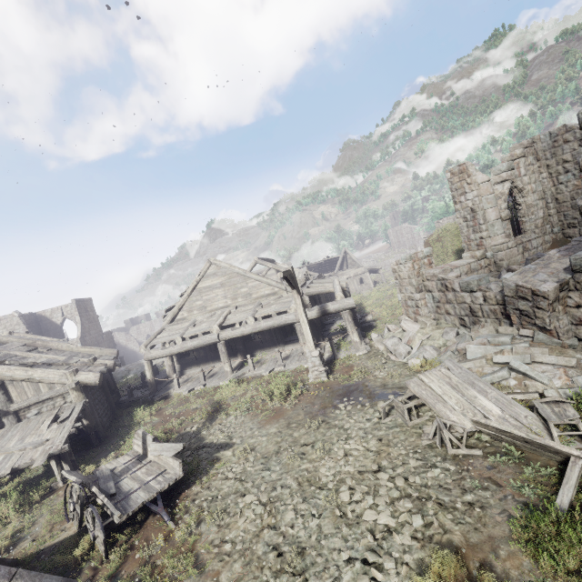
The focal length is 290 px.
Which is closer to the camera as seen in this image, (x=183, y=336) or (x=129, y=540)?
(x=129, y=540)

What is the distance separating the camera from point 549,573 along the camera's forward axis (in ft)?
12.4

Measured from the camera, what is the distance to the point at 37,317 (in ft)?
107

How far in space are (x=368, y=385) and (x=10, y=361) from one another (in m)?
14.4

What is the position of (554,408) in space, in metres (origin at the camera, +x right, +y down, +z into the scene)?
(5.38, 2.41, 5.95)

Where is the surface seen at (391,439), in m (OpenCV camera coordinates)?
(2.48, 3.67, 7.19)

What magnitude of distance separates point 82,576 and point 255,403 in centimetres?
651

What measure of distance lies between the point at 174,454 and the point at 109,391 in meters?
9.78

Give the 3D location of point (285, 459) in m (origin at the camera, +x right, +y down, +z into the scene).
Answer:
(-0.15, 4.40, 7.58)

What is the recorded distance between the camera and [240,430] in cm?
977

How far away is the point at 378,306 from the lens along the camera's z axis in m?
20.3

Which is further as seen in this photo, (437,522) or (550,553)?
(437,522)

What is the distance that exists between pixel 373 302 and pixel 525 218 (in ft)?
34.0

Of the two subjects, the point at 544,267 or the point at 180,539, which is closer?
the point at 180,539

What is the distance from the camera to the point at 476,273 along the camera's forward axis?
45.8 feet

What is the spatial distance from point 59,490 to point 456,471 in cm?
1162

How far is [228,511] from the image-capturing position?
21.0 feet

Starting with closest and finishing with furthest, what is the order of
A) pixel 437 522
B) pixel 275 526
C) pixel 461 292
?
pixel 437 522 < pixel 275 526 < pixel 461 292

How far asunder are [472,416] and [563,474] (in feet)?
5.63

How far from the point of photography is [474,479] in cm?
544

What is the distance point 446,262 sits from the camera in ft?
70.8

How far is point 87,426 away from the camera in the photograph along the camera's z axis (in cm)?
1193

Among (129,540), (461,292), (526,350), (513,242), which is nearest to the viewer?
(129,540)
